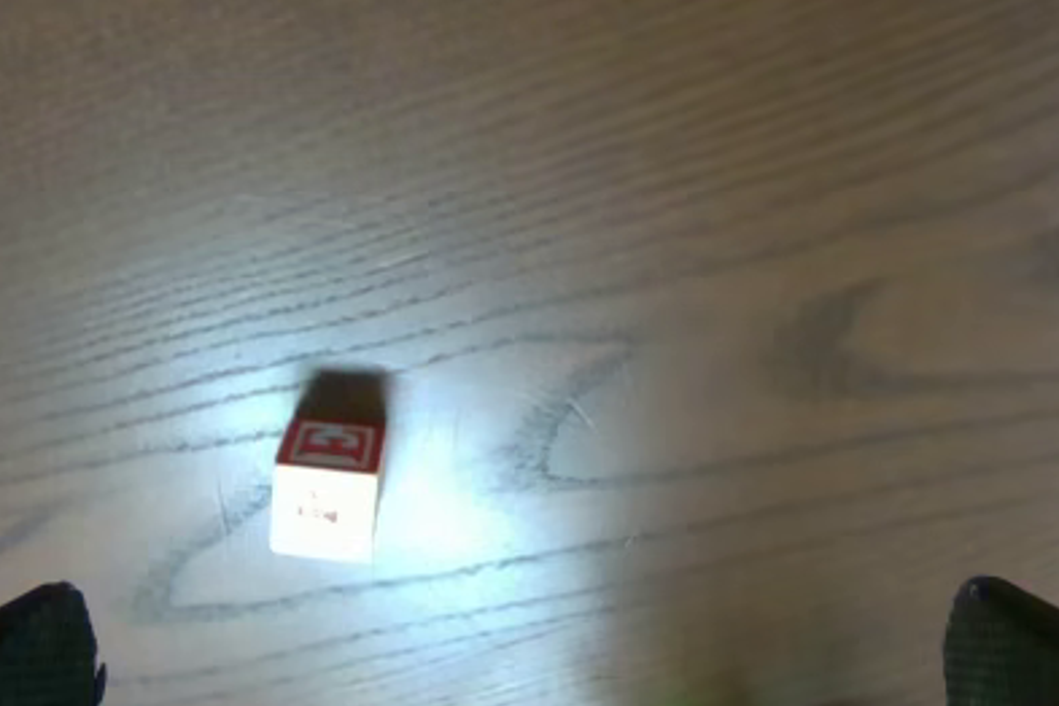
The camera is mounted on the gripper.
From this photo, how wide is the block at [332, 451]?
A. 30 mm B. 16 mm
A.
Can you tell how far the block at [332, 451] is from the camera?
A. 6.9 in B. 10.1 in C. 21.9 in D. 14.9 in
B.
